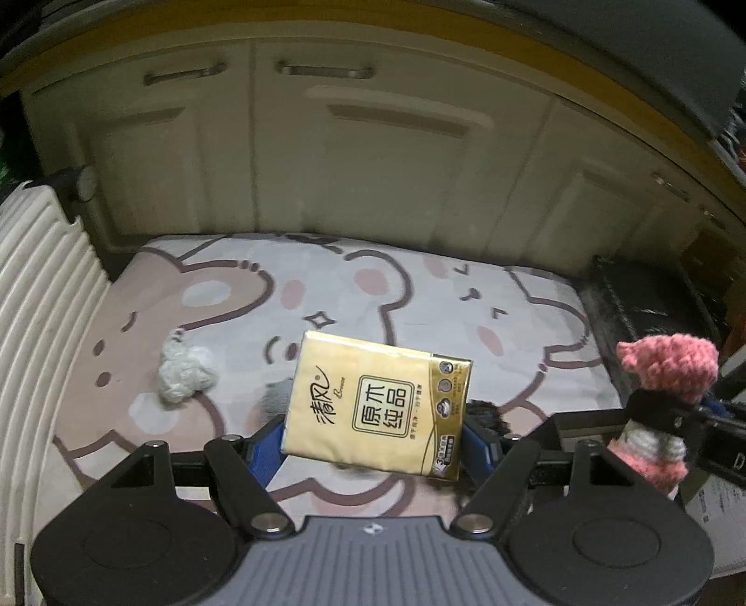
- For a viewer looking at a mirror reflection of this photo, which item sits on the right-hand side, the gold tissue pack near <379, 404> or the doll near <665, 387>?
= the gold tissue pack
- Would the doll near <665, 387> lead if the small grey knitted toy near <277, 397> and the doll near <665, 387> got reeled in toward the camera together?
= yes
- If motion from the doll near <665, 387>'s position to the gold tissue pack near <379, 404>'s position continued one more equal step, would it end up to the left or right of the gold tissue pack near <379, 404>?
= left
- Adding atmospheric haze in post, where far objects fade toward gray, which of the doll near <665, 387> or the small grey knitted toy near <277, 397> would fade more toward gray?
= the small grey knitted toy
